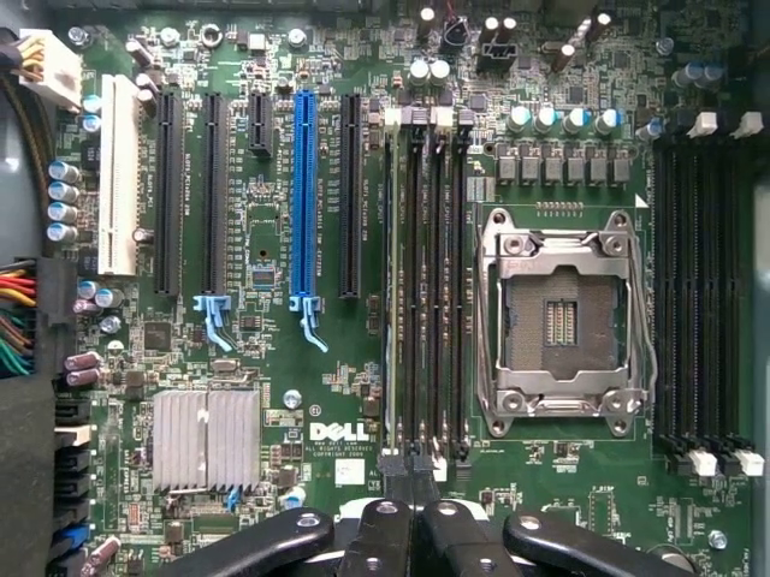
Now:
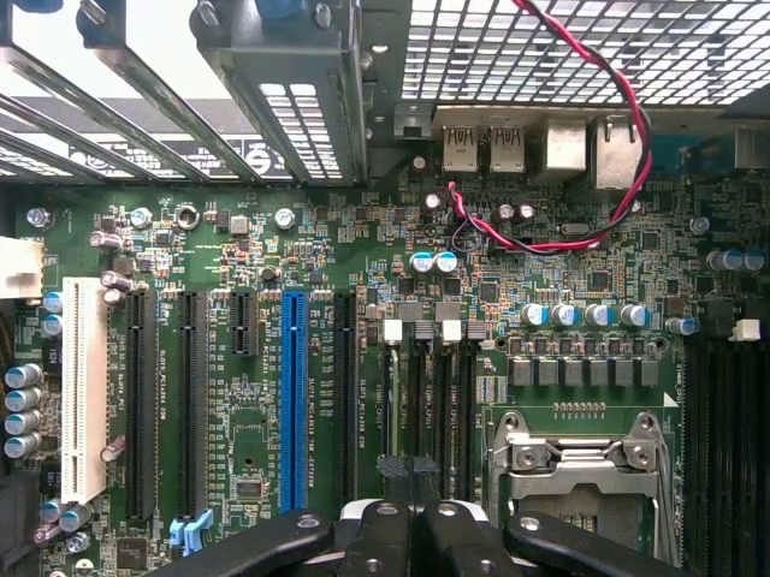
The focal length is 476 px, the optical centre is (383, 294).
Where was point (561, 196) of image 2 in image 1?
[541, 20]
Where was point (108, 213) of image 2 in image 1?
[141, 33]
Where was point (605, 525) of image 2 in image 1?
[584, 311]
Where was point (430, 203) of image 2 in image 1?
[425, 16]
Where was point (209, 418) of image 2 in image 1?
[229, 214]
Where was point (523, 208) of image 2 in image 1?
[507, 21]
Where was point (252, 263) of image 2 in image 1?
[268, 78]
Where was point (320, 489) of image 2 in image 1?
[327, 278]
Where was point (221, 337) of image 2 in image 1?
[240, 142]
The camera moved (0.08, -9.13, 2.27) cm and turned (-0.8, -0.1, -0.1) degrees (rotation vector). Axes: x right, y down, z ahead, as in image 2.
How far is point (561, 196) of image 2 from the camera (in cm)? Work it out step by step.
Match in image 1: (541, 20)
Lens distortion: small
With the camera's turn undone = (541, 20) rotated by (0.8, 0.1, 0.1) degrees = (544, 11)
Shift in y = 11 - 196 = -185 px
Pixels from centre = 11 - 294 = -283 px
Depth = (focal length * move down - pixels from centre * move ahead) / shift = (476 * (-9.13) - (-283) * 2.27) / (-185) = (-4345.88 - (-642.41)) / (-185) = -3703.47 / (-185) = 20.0 cm
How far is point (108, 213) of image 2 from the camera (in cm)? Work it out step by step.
Match in image 1: (141, 33)
Lens distortion: small
With the camera's turn undone = (141, 33) rotated by (0.8, 0.1, 0.1) degrees = (141, 24)
Shift in y = 24 - 213 = -189 px
Pixels from centre = 24 - 294 = -270 px
Depth = (focal length * move down - pixels from centre * move ahead) / shift = (476 * (-9.13) - (-270) * 2.27) / (-189) = (-4345.88 - (-612.9)) / (-189) = -3732.98 / (-189) = 19.8 cm
